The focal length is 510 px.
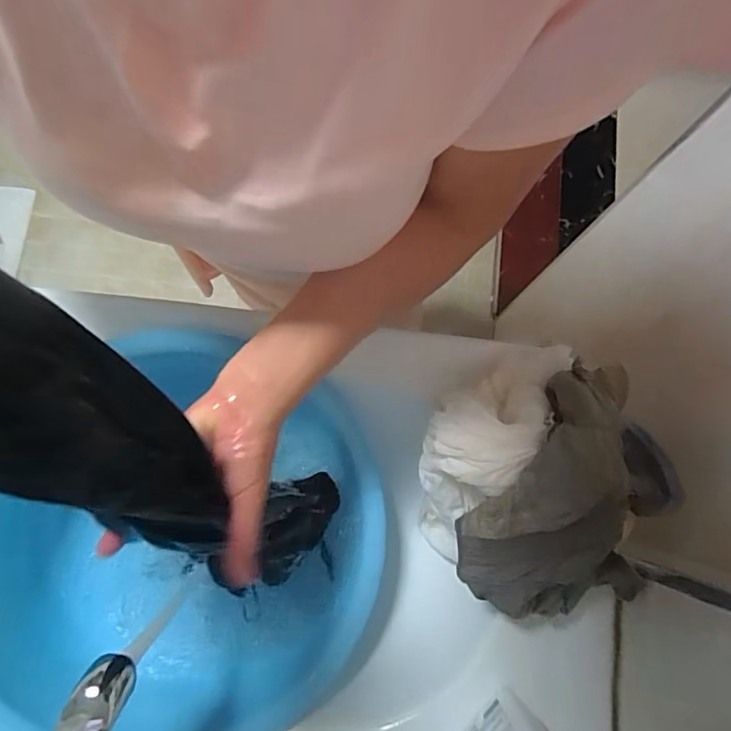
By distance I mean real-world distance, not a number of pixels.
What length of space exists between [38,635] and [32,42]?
449 mm

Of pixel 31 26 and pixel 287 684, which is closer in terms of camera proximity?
pixel 31 26

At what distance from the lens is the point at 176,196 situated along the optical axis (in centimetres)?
26.5

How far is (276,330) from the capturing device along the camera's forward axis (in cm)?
35.9

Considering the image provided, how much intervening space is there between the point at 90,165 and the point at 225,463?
19.2 centimetres

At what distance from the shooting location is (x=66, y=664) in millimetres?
447

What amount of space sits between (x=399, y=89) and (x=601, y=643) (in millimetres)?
464

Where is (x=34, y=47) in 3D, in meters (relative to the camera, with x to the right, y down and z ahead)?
(-0.137, -0.131, 0.212)

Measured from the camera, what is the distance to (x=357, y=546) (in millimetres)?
501

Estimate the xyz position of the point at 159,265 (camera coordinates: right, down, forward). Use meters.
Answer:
(-0.512, -0.248, 1.279)

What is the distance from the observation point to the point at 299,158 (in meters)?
0.233

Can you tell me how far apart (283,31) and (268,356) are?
20.4cm

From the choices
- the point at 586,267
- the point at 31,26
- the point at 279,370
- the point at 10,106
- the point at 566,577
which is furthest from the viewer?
the point at 586,267

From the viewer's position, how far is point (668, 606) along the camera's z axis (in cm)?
40.2

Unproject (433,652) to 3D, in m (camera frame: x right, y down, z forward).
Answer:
(0.065, 0.274, 0.491)

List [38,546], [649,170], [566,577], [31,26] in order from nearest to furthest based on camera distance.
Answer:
[31,26], [566,577], [38,546], [649,170]

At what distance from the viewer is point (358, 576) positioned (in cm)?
49.5

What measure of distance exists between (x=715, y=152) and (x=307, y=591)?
1.933ft

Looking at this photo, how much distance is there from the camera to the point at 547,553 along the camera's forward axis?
1.315ft

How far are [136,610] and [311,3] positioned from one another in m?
0.523

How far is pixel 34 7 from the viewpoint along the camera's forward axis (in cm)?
19.8

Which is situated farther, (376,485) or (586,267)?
(586,267)
